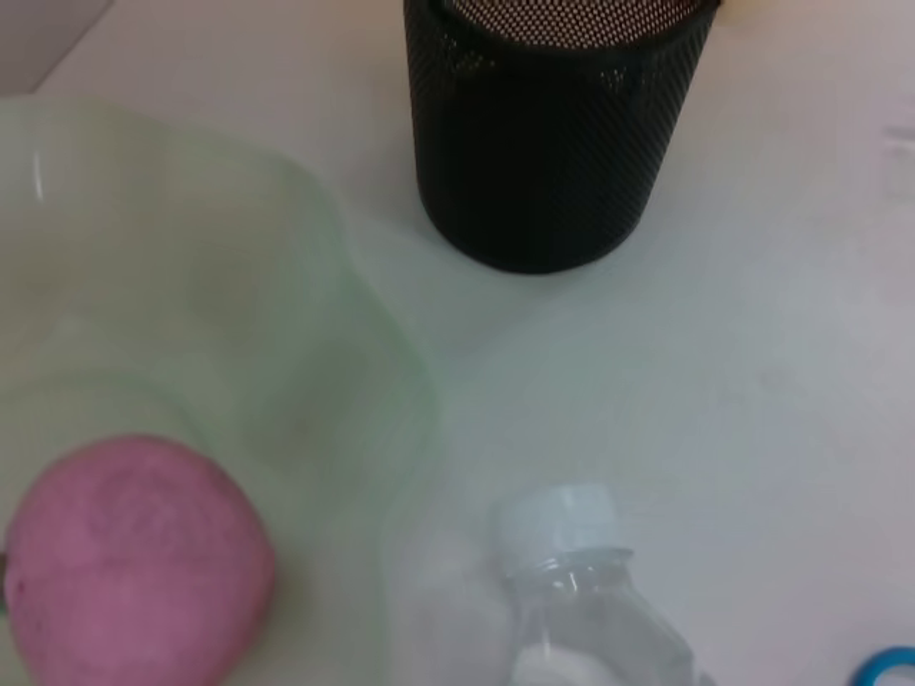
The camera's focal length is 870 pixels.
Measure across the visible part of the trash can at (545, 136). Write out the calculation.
Real span ≈ 7.3 cm
Edges: (415, 136), (669, 136)
Span in pixels = 669 − 415 = 254 px
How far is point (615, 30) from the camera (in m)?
0.196
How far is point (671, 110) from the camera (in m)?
0.235
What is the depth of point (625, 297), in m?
0.280
